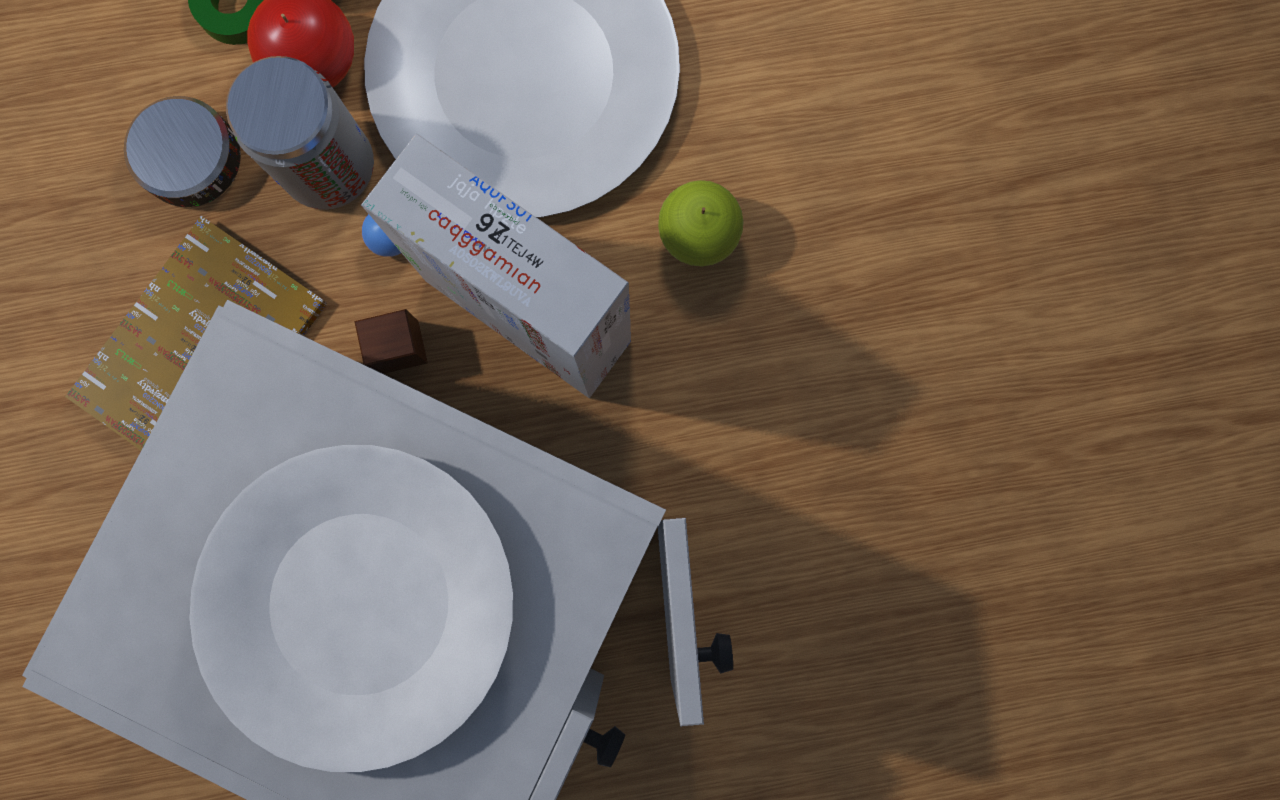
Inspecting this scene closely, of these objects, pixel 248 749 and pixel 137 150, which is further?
pixel 137 150

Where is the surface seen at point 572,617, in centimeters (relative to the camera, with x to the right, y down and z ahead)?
(-4.1, 13.1, 67.7)

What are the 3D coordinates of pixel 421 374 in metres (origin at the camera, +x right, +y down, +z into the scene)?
(-0.178, -0.021, 0.913)

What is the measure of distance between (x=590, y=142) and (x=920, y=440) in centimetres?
36.5

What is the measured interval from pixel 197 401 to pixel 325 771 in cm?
23.8

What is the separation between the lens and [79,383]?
89.8cm

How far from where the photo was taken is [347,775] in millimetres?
666

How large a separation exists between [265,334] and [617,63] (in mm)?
403

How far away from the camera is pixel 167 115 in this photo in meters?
0.902

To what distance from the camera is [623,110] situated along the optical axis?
93.0 centimetres

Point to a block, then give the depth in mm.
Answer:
(391, 341), 863 mm

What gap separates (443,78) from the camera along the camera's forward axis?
938mm

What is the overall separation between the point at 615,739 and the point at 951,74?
0.605m

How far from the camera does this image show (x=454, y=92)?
93.7 cm

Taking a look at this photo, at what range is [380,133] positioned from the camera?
3.009 feet

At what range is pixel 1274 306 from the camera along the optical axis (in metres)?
0.920

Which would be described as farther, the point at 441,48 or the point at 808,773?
the point at 441,48

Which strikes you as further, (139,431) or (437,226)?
(139,431)
